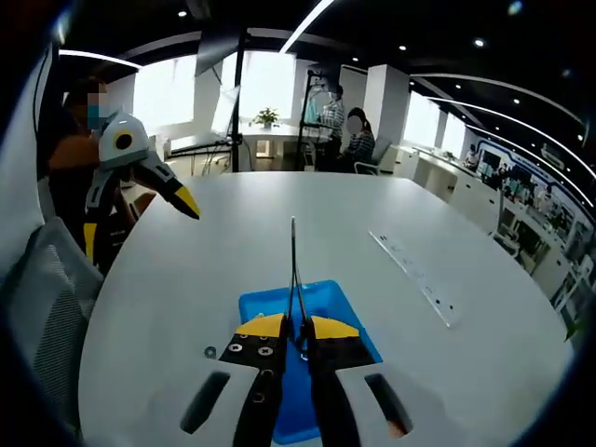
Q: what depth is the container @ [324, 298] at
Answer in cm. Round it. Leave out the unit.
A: 24
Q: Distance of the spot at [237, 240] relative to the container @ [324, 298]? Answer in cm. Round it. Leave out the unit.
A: 21
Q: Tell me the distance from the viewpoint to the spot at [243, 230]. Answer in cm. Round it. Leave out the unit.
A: 40
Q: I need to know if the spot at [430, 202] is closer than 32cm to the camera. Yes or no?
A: no
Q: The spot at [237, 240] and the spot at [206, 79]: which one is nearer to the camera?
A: spot at [237, 240]
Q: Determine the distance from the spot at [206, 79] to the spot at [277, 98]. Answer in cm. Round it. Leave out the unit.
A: 167
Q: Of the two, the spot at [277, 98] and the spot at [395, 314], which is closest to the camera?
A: spot at [395, 314]
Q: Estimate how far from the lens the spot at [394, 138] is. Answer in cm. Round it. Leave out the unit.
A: 360
